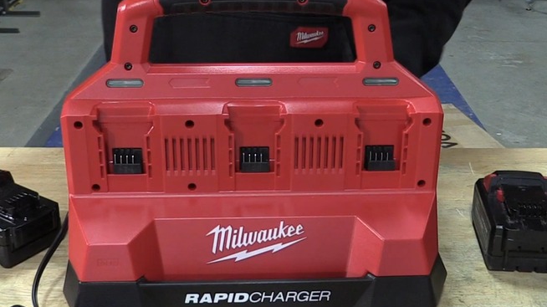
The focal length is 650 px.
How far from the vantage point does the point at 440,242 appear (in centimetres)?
84

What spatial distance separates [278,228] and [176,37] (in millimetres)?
501

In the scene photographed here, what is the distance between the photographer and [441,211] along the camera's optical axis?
91 centimetres

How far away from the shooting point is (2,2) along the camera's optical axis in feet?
14.0

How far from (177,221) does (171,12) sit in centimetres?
21

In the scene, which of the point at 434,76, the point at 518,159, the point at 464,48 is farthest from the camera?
the point at 464,48

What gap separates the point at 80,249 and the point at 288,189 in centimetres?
22

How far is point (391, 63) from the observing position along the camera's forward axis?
656mm

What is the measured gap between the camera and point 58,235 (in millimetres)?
795

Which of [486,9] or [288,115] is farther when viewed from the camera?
[486,9]

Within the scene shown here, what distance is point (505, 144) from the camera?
9.04ft

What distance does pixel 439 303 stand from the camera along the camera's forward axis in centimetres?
72

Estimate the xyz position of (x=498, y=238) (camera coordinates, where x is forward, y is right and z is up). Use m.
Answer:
(0.75, 0.26, -0.10)

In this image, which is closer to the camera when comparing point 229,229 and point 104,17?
point 229,229

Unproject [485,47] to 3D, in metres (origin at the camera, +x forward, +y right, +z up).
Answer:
(3.99, 1.30, 0.65)

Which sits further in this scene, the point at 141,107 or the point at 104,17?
the point at 104,17

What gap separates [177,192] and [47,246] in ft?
0.78

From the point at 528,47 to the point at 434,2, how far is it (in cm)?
321

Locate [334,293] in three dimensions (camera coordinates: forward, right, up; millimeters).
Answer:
(647, 61, -140)

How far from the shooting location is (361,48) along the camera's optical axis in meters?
0.65

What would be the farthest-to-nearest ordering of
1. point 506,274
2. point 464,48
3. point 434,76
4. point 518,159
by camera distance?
1. point 464,48
2. point 434,76
3. point 518,159
4. point 506,274

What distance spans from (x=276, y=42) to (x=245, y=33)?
0.18ft

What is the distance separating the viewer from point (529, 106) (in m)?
3.17
